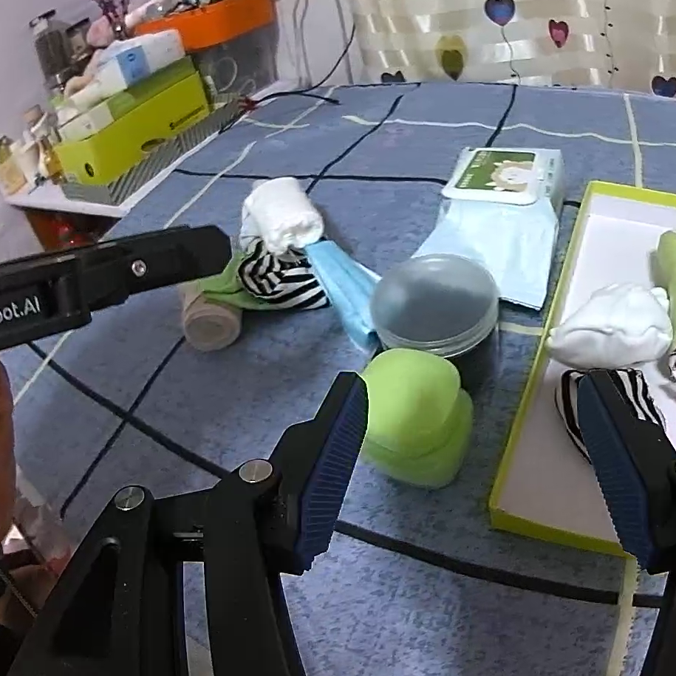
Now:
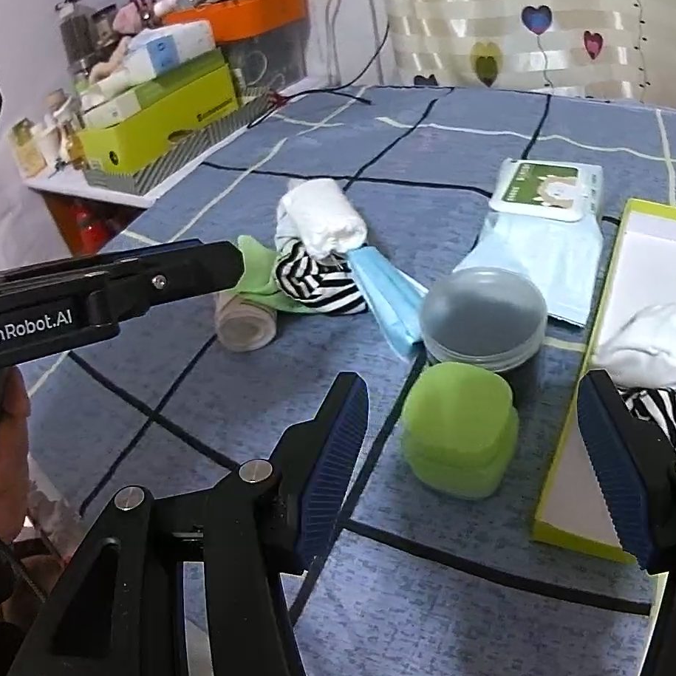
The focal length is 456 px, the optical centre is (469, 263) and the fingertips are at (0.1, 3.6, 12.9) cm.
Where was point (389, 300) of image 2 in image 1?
[345, 292]
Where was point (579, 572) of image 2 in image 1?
[541, 560]
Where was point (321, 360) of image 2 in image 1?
[284, 355]
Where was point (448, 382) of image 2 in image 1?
[399, 369]
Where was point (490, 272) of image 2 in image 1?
[442, 258]
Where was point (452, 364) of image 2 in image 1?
[402, 351]
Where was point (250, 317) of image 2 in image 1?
[214, 316]
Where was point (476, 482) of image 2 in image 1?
[431, 470]
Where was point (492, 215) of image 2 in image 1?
[445, 202]
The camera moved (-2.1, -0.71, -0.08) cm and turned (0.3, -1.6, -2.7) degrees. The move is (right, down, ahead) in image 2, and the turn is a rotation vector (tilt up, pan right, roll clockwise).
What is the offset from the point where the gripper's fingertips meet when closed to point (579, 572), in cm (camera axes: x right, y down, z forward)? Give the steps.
Match in image 1: (541, 560)
Lens distortion: too large to triangulate
Depth: about 18.1 cm
Right of the camera: about 5.4 cm
Down from the camera: about 15.1 cm
From the fingertips = (right, down, depth) - fingertips = (5.4, 15.1, 18.1) - (0.1, 3.6, 12.9) = (5.3, 11.5, 5.2) cm
Between the fingers? no
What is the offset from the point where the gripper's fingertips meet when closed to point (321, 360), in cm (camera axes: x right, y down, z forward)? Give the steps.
Match in image 1: (284, 355)
Lens distortion: too large to triangulate
Depth: about 29.7 cm
Right of the camera: about -10.2 cm
Down from the camera: about 6.7 cm
From the fingertips = (right, down, depth) - fingertips = (-10.2, 6.7, 29.7) - (0.1, 3.6, 12.9) = (-10.3, 3.1, 16.8) cm
Between the fingers? no
